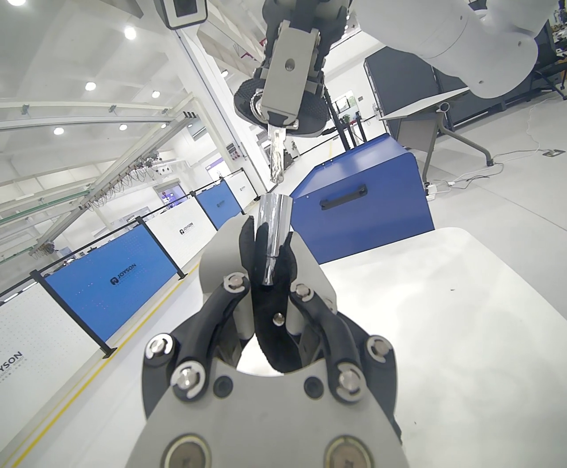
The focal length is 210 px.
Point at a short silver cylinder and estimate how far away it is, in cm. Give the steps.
Location: (274, 213)
Edge pixels: (267, 284), (277, 193)
Apparent span = sqrt((277 - 267)**2 + (284 - 193)**2) = 92 px
Physical span ~ 5.1 cm
Distance from the camera = focal length * physical span / apparent span = 210 * 5.1 / 92 = 11.6 cm
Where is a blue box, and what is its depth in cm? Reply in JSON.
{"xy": [361, 200], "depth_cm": 62.5}
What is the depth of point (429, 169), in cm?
244.0
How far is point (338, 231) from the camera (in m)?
0.70
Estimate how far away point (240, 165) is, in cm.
635.9
